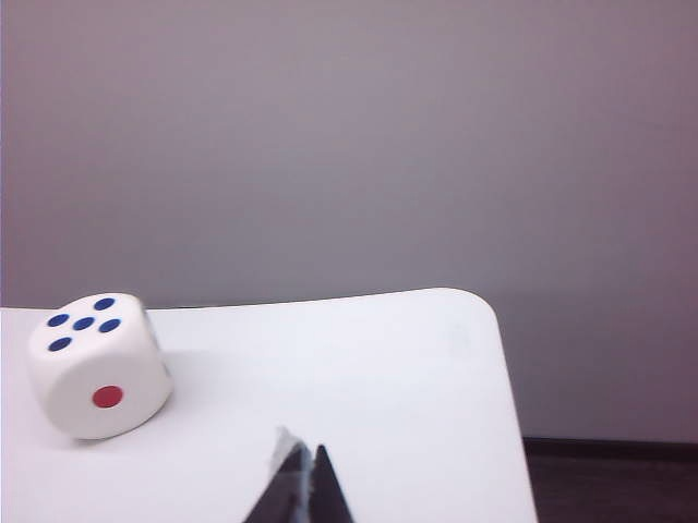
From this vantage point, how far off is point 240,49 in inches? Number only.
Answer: 27.8
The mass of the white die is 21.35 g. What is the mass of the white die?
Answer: The mass of the white die is 21.35 g.
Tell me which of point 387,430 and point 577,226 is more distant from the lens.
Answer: point 577,226
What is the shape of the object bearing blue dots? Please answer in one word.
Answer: Cube
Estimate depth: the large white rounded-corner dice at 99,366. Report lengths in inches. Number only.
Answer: 13.7
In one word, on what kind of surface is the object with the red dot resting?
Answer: Table
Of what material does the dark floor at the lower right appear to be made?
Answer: Dark wood
